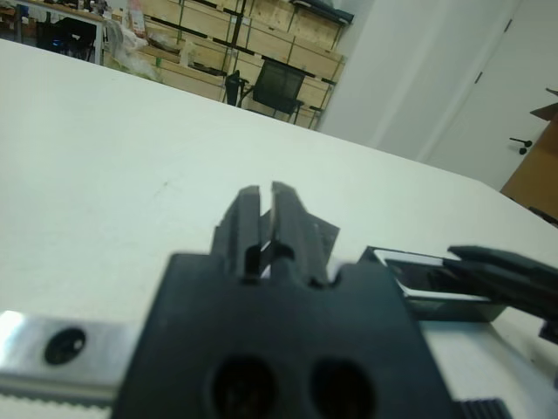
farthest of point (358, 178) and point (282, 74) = Point (282, 74).
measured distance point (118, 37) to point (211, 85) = 83 centimeters.
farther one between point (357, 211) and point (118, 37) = Point (118, 37).
